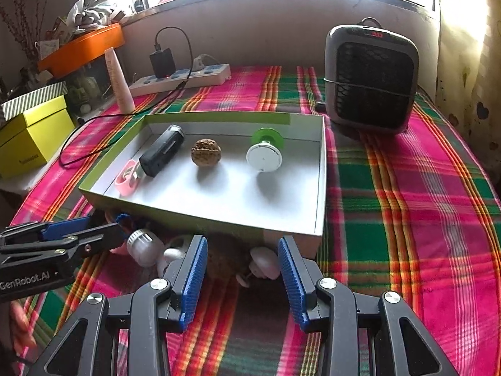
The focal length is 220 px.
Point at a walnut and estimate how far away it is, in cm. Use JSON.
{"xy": [205, 153], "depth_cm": 21.8}
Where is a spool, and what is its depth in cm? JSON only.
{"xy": [263, 156], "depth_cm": 20.4}
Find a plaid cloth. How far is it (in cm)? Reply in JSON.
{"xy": [417, 223], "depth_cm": 15.1}
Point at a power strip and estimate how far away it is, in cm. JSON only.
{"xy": [213, 75], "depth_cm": 40.0}
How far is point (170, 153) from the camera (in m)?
0.245
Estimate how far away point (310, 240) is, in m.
0.132
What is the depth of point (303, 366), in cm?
9.9
